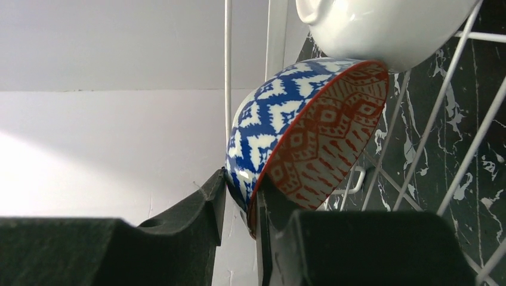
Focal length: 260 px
**Question:** Check: the white bowl at [389, 31] lies to the left of the end effector?
**Answer:** no

**Question:** Find the left/right offset of the blue-patterned bowl at [313, 135] relative to the tips of the gripper.
**Answer:** right: 48mm

**Question:** Which way, and how far, should the hand shift sideways to be centered on the dish rack at [276, 46]?
**Answer:** right: 27mm

